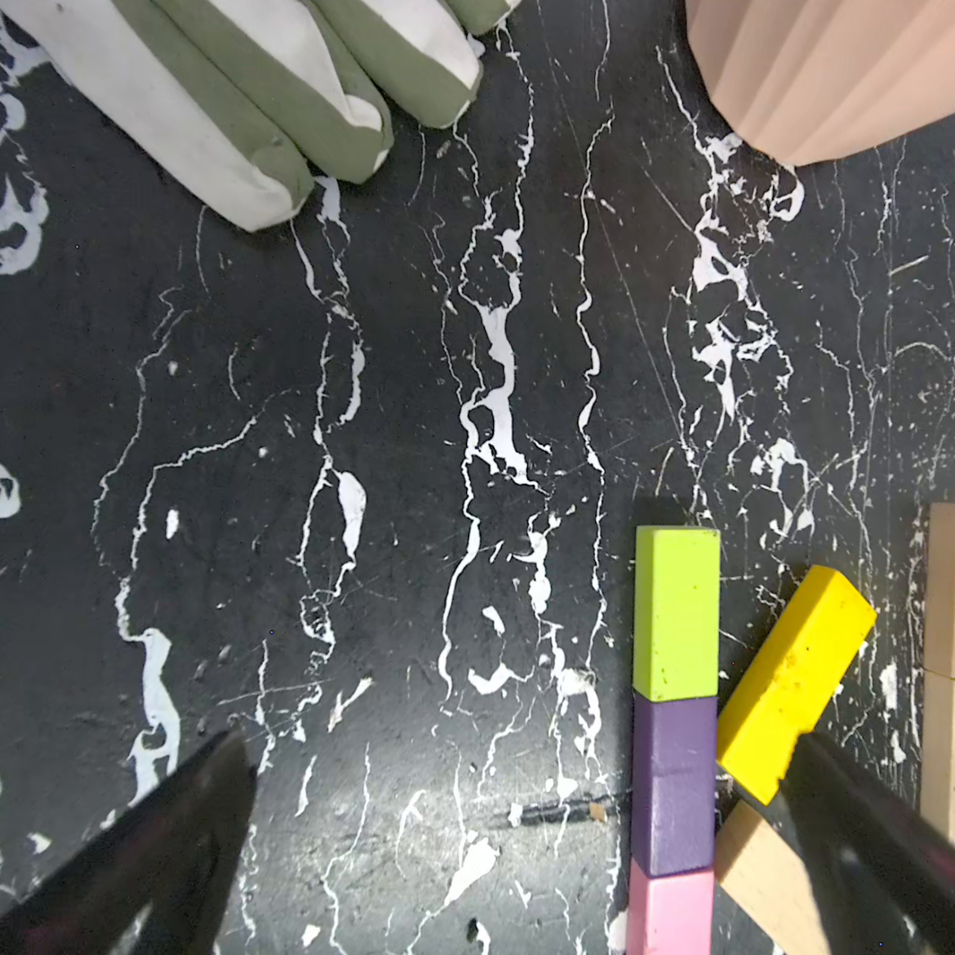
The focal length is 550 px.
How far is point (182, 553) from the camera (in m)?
0.17
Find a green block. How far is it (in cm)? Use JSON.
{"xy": [678, 552], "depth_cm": 21.0}
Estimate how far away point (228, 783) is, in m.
0.08
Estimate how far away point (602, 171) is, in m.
0.22
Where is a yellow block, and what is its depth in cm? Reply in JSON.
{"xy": [776, 704], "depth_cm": 22.2}
